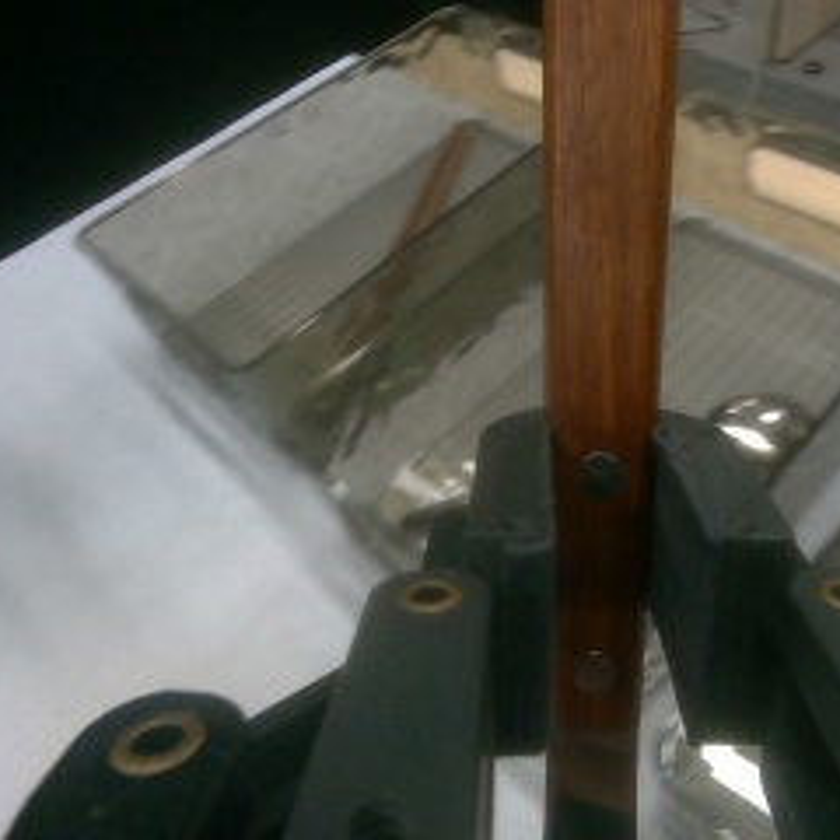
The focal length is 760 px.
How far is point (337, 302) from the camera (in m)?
0.312
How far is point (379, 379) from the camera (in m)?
0.341
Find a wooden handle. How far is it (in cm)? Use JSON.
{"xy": [610, 36], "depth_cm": 7.6}
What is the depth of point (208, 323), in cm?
43.0
